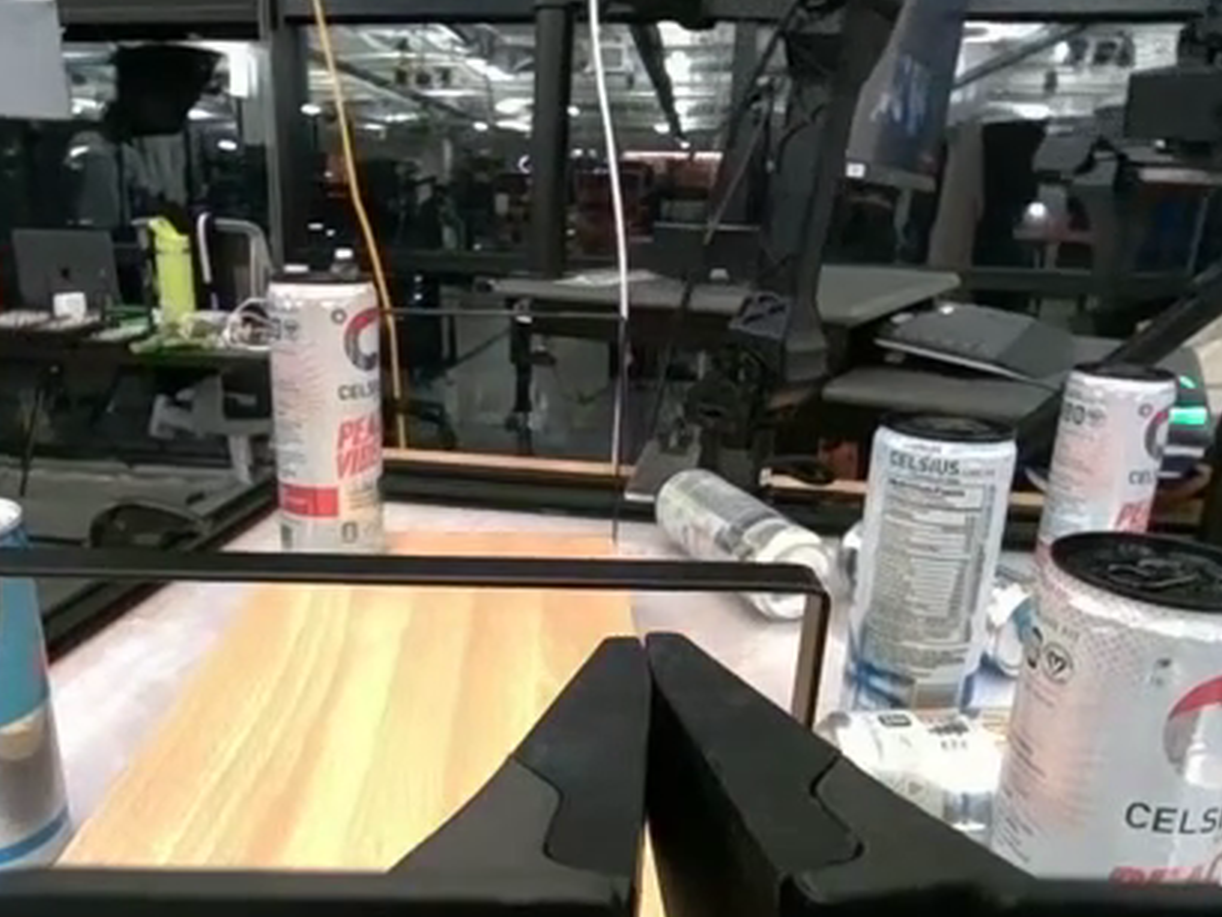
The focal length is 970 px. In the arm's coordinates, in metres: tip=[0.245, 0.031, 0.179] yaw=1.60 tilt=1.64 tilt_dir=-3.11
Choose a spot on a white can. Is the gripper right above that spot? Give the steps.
White can: at (327, 336)
Where the gripper would land: below the picture
Gap right in the picture ≈ -0.122 m
Gap up in the picture ≈ 0.391 m
Picture right, in the arm's axes = (cos(yaw), sin(yaw)) = (cos(1.60), sin(1.60)) = (-0.029, 1.000)
Picture up, in the arm's axes = (-sin(yaw), cos(yaw)) = (-1.000, -0.029)
Move = gap right · picture right + gap up · picture up = -0.122 · (-0.029, 1.000) + 0.391 · (-1.000, -0.029) = (-0.387, -0.133) m
Goal = tip + move = (0.245, 0.031) + (-0.387, -0.133) = (-0.142, -0.102) m
Distance to move = √((-0.387)² + (-0.133)²) = 0.409 m
Lined up (within 0.02 m)? 0.409 ≥ 0.02, so no
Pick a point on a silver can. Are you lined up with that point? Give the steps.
Silver can: at (942, 455)
Where the gripper would land: below the picture
Gap right in the picture ≈ 0.146 m
Gap up in the picture ≈ 0.272 m
Picture right, in the arm's axes = (cos(yaw), sin(yaw)) = (cos(1.60), sin(1.60)) = (-0.029, 1.000)
Picture up, in the arm's axes = (-sin(yaw), cos(yaw)) = (-1.000, -0.029)
Move = gap right · picture right + gap up · picture up = 0.146 · (-0.029, 1.000) + 0.272 · (-1.000, -0.029) = (-0.276, 0.138) m
Goal = tip + move = (0.245, 0.031) + (-0.276, 0.138) = (-0.031, 0.169) m
Distance to move = √((-0.276)² + 0.138²) = 0.309 m
Lined up (within 0.02 m)? 0.309 ≥ 0.02, so no
